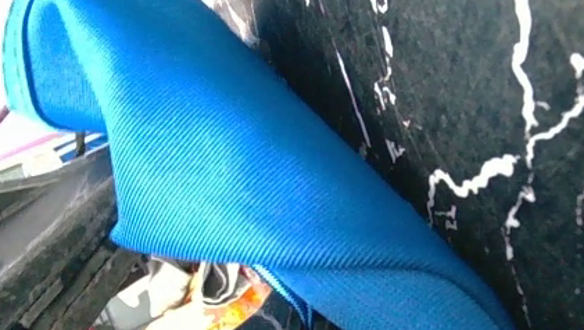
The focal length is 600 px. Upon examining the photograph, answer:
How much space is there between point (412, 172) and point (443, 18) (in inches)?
1.23

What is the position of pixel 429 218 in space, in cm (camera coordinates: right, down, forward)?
(2.2, 0.8, 9.2)

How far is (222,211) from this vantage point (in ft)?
0.30

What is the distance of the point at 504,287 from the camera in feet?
0.25

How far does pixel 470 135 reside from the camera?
6.9 cm

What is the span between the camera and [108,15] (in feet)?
0.35

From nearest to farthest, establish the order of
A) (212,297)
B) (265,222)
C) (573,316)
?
(573,316) < (265,222) < (212,297)

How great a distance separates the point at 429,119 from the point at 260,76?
38mm

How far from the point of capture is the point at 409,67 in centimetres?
7.7

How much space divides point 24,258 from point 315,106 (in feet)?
0.20

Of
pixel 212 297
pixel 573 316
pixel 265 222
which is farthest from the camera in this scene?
pixel 212 297

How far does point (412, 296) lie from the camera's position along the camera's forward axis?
77 millimetres

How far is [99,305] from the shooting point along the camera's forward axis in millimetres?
114

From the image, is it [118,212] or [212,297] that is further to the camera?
[212,297]

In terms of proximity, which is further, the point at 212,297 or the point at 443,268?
the point at 212,297

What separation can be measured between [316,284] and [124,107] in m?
0.04

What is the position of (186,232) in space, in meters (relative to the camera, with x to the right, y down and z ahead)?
(-0.016, 0.011, 0.096)

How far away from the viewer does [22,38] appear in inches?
4.40

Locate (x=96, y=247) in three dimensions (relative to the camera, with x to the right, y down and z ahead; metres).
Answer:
(-0.035, 0.015, 0.110)

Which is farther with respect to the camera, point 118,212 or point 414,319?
point 118,212

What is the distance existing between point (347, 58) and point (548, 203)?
0.150 ft

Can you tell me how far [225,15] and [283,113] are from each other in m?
0.08

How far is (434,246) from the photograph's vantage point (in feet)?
0.27
